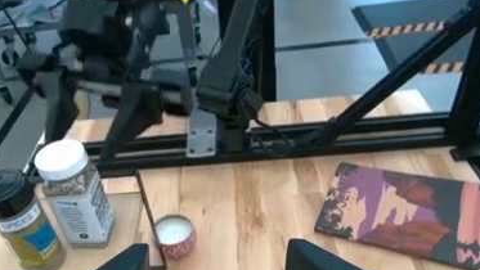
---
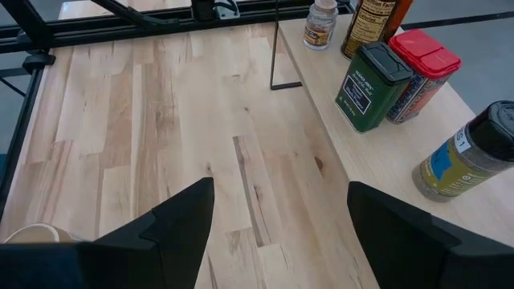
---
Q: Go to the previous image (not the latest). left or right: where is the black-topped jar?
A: Left
